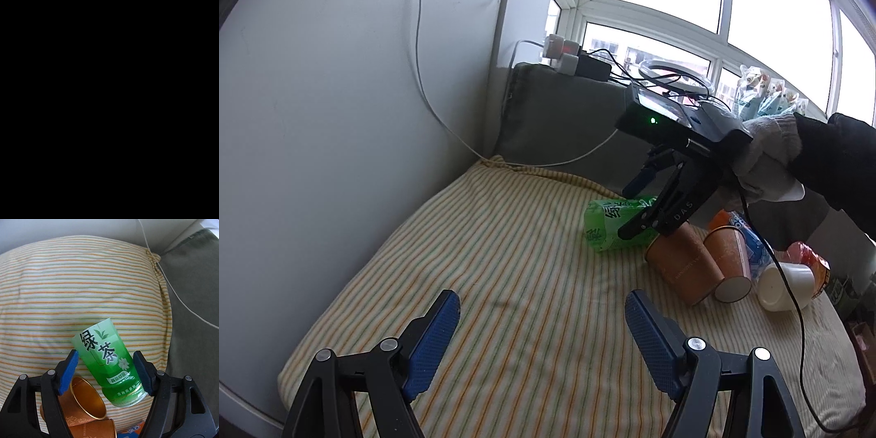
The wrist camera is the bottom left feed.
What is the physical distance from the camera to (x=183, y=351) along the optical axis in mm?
178

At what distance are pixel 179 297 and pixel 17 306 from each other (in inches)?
12.83

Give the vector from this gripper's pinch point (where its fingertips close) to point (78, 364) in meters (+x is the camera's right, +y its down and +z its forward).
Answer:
(-0.043, 0.023, 0.018)

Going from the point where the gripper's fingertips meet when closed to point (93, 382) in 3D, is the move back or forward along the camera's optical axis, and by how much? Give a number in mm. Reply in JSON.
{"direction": "forward", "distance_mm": 22}

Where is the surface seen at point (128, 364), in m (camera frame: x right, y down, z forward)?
(0.022, 0.041, 0.112)

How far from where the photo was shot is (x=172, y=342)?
0.664 feet

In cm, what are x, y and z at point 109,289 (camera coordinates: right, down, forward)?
(0.1, -6.8, 17.1)

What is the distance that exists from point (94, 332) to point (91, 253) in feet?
0.55

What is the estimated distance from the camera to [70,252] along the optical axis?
0.515 ft

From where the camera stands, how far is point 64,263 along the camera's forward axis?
15.3 centimetres

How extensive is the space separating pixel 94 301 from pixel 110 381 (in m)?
0.12

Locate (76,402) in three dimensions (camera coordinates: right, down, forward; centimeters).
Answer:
(-3.3, 7.7, 8.4)

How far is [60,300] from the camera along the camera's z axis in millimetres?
148

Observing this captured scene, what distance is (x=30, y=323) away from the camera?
0.13 metres

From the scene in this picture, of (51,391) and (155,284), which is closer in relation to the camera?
(51,391)

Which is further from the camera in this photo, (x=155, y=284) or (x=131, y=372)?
(x=155, y=284)

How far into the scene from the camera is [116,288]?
0.574 feet

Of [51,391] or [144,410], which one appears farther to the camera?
[144,410]

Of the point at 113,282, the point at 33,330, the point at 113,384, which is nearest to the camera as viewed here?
the point at 113,384

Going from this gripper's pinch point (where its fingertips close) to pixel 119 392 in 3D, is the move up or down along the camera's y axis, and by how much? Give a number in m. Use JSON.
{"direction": "down", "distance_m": 0.041}

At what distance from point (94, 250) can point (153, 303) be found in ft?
0.54

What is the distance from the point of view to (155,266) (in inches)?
8.27

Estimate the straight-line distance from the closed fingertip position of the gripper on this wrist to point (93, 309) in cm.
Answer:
7.4

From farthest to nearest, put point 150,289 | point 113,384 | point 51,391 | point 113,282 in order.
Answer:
point 150,289, point 113,282, point 113,384, point 51,391

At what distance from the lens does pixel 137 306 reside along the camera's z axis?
18.4 centimetres

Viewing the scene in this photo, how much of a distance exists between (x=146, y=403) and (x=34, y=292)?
0.32 m

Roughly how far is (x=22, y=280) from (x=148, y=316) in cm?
25.5
